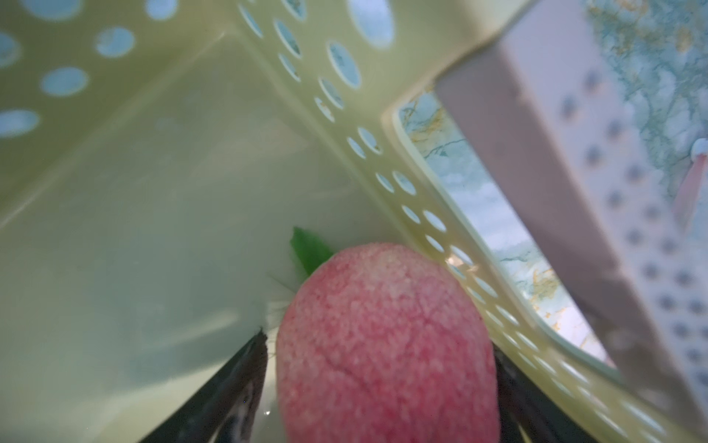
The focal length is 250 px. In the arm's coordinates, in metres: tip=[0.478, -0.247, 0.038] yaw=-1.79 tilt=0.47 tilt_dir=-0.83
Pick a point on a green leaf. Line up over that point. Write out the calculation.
Green leaf: pixel (313, 253)
Going straight down, the gripper lands at: (353, 323)
Error right in the image ≈ -0.018 m
Error up in the image ≈ 0.033 m
Image right, in the arm's axes = (cos(yaw), sin(yaw)) = (cos(-1.79), sin(-1.79)) = (-0.217, -0.976)
Image up, in the arm's axes = (-sin(yaw), cos(yaw)) = (0.976, -0.217)
Move = error right · image right + error up · image up = -0.018 · (-0.217, -0.976) + 0.033 · (0.976, -0.217) = (0.036, 0.010) m
New position = tip + move = (0.478, -0.247) + (0.036, 0.010) = (0.514, -0.237) m
Distance to move = √(0.036² + 0.010²) = 0.037 m
Already lined up (within 0.02 m)? 0.037 ≥ 0.02, so no
